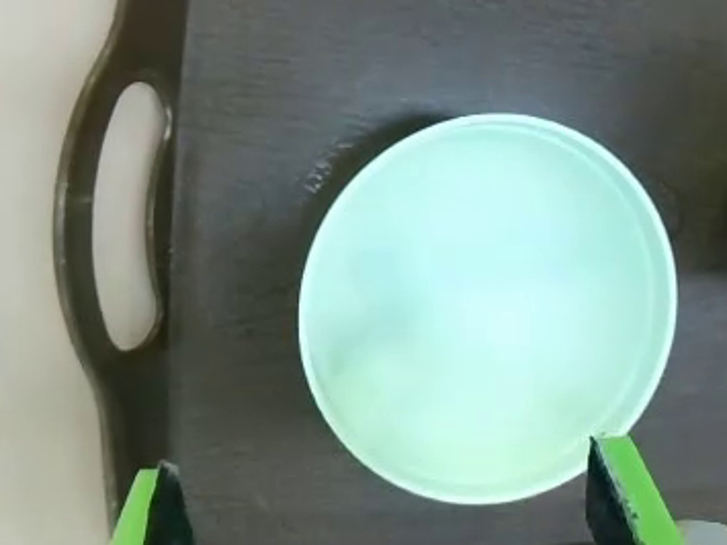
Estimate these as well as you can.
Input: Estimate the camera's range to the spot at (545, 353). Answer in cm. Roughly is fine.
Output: 25
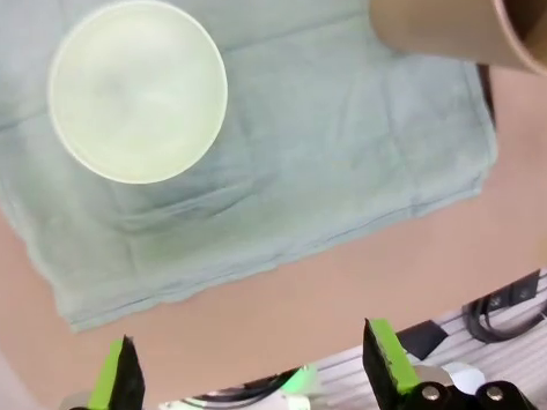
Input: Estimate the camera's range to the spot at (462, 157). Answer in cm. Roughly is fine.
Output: 33
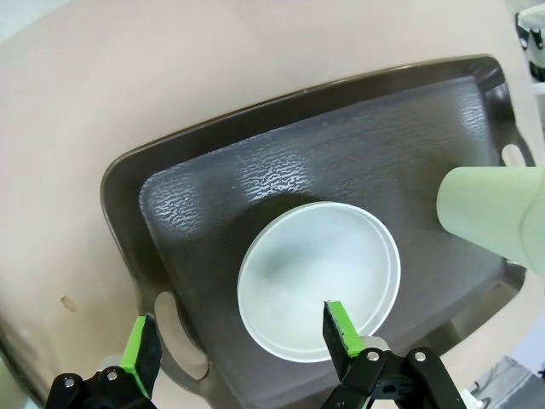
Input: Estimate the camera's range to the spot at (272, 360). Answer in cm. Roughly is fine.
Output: 26
